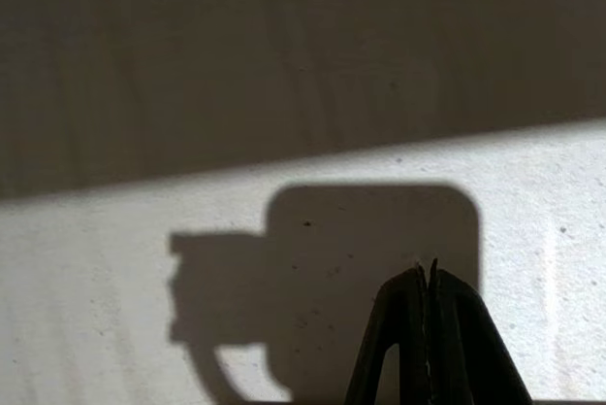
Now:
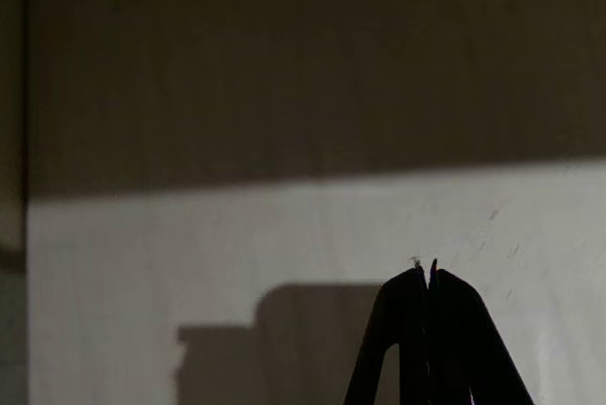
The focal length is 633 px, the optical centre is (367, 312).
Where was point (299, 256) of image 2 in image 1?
[63, 294]
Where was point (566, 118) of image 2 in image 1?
[398, 85]
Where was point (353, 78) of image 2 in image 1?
[116, 49]
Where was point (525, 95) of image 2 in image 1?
[342, 58]
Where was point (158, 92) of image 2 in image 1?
out of view
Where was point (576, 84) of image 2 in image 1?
[409, 37]
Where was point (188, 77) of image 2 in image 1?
out of view
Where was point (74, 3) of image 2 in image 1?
out of view
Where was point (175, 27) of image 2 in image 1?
out of view
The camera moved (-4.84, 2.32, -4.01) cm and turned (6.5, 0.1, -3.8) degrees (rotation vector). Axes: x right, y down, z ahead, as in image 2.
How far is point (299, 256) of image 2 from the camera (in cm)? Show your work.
Match in image 1: (63, 294)
Lens distortion: small
Corrected for the turn = (63, 294) rotated by (-6.5, -0.1, 3.8) degrees = (61, 346)
Shift in x = 61 - 299 = -238 px
Pixels from centre = 61 - 367 = -306 px
Depth = (focal length * move right - pixels from centre * move ahead) / shift = (633 * (-4.84) - (-306) * (-4.01)) / (-238) = (-3063.72 - 1227.06) / (-238) = -4290.78 / (-238) = 18.0 cm
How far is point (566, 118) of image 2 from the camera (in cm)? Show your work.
Match in image 1: (398, 85)
Lens distortion: small
Corrected for the turn = (398, 85) rotated by (-6.5, -0.1, 3.8) degrees = (408, 166)
Shift in x = 408 - 566 = -158 px
Pixels from centre = 408 - 367 = 41 px
Depth = (focal length * move right - pixels from centre * move ahead) / shift = (633 * (-4.84) - 41 * (-4.01)) / (-158) = (-3063.72 - (-164.41)) / (-158) = -2899.31 / (-158) = 18.4 cm
